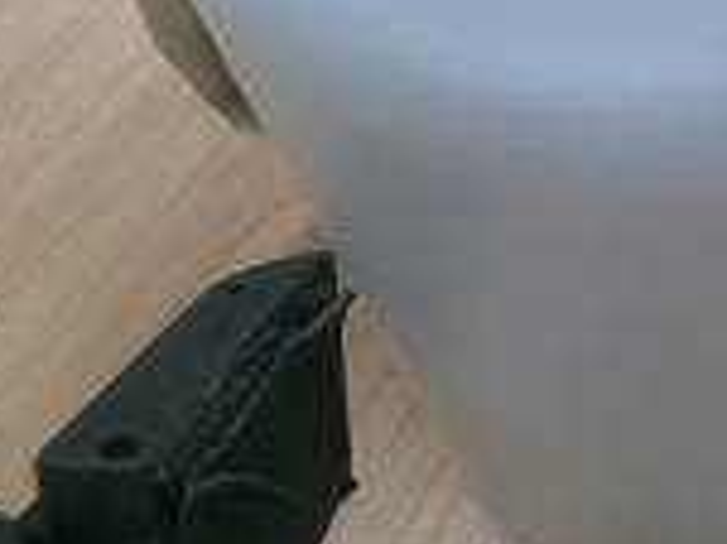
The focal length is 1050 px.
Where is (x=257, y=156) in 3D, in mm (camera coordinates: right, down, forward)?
(-20, -23, 218)

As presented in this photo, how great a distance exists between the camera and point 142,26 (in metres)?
0.246

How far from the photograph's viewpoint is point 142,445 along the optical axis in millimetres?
73

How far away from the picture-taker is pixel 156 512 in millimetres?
71

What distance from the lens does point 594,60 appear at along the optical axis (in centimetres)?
5.4

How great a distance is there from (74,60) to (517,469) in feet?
0.540

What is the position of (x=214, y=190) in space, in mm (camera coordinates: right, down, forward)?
(-28, -16, 217)

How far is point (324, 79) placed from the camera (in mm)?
63

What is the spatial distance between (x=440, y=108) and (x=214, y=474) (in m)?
0.032

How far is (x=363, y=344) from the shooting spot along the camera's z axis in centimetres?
18.9

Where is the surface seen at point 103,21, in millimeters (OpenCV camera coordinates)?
(-56, -56, 251)

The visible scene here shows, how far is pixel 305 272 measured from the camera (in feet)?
0.307

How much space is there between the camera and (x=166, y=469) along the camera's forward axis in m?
0.072

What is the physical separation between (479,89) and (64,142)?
0.624ft

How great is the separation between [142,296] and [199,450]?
136mm

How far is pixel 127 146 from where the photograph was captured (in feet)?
0.750
